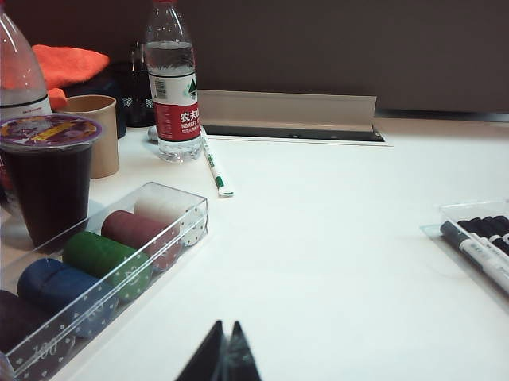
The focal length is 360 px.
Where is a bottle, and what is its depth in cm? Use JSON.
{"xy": [169, 45], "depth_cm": 46.0}
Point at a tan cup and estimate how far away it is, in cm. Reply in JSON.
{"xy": [103, 168], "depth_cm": 48.7}
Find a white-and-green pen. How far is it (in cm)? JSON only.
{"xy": [225, 190], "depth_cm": 46.1}
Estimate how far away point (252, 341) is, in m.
0.267
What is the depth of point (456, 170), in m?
0.533
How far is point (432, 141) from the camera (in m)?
0.633
